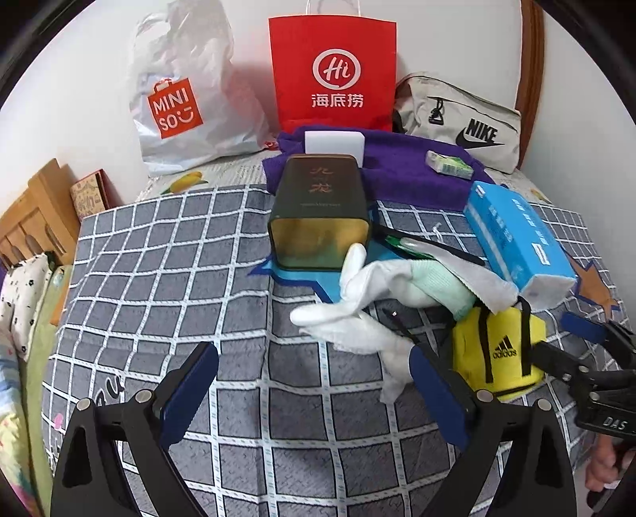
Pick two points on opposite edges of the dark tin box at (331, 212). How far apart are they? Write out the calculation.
Actual span ~ 7.4 cm
Endpoints: (271, 212), (368, 213)
Span in pixels = sqrt((368 - 271)**2 + (213 - 212)**2) = 97 px
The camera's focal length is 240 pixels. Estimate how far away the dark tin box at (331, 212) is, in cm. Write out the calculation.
Depth = focal length * actual span / span in pixels = 240 * 7.4 / 97 = 18.3 cm
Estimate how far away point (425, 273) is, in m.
0.17
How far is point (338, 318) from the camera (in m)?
0.17
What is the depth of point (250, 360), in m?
0.16
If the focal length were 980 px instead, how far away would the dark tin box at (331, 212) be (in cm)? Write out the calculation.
Depth = focal length * actual span / span in pixels = 980 * 7.4 / 97 = 74.8 cm
